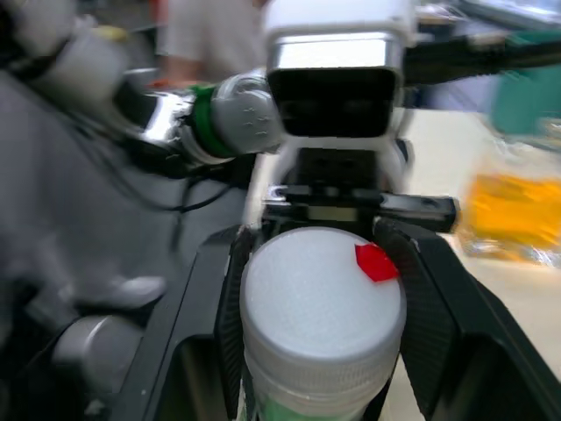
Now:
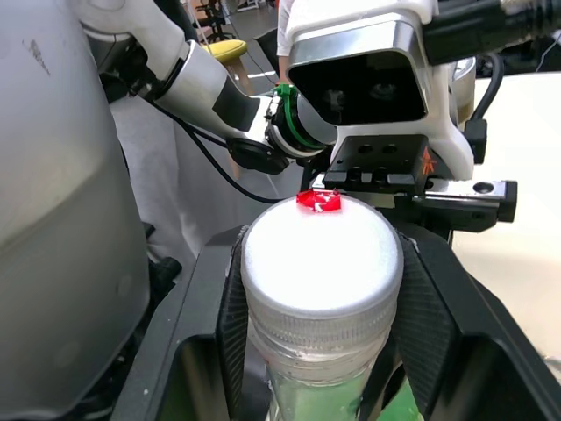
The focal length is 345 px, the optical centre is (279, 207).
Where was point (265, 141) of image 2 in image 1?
[172, 143]
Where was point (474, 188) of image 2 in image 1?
[422, 203]
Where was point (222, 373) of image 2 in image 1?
on the gripper
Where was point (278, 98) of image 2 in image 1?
[189, 99]
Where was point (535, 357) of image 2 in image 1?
on the gripper
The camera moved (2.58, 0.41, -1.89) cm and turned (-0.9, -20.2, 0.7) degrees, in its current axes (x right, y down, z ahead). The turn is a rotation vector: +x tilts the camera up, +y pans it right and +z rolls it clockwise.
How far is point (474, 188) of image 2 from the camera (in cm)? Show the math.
Same point in image 1: (422, 203)
Lens distortion: small
With the camera's turn undone = (422, 203) rotated by (0.9, 20.2, -0.7) degrees = (597, 193)
Shift in x = 597 - 474 = 123 px
Pixels from centre = 597 - 279 = 318 px
Depth = (focal length * move right - pixels from centre * move ahead) / shift = (345 * 2.58 - 318 * (-1.89)) / 123 = (890.1 - (-601.02)) / 123 = 1491.12 / 123 = 12.1 cm
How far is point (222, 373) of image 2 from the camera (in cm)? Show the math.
Same point in image 1: it moves with the camera, so can't triangulate
Estimated depth ≈ 6.2 cm
